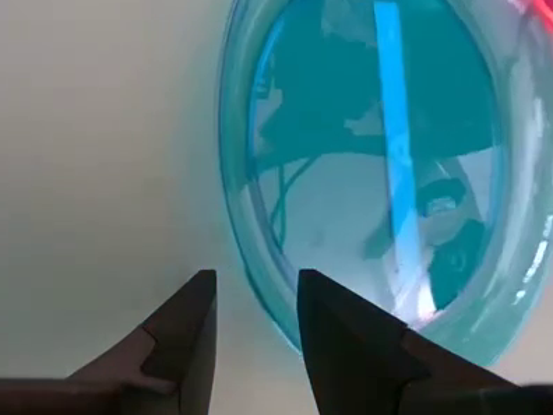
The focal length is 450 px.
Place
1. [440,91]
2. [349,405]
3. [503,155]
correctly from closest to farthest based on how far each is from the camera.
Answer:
[349,405]
[440,91]
[503,155]

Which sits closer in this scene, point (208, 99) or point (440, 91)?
point (208, 99)

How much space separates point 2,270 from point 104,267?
0.021m

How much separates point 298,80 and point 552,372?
7.16 inches

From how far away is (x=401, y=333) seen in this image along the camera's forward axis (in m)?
0.077

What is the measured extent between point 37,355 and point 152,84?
65mm

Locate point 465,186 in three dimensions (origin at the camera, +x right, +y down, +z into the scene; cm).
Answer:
(6.8, -0.8, 17.5)

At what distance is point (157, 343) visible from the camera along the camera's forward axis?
0.066 m

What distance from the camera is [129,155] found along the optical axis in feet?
0.327

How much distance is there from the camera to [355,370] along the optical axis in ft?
0.246

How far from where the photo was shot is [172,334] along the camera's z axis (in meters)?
0.070

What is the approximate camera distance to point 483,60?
0.586ft

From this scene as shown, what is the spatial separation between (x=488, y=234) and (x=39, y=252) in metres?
0.159

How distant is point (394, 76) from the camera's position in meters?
0.152

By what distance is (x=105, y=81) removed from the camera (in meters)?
0.096

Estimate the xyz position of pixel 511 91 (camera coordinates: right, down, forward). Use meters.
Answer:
(0.091, -0.045, 0.190)

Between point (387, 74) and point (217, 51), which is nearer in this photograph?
point (217, 51)

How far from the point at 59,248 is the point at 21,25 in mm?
46

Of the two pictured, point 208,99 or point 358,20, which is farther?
point 358,20

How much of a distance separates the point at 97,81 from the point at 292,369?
0.303ft

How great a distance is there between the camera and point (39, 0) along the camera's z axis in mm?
87

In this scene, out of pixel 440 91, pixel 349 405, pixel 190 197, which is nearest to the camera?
pixel 349 405

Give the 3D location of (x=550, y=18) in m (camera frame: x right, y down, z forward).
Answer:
(0.111, -0.077, 0.202)
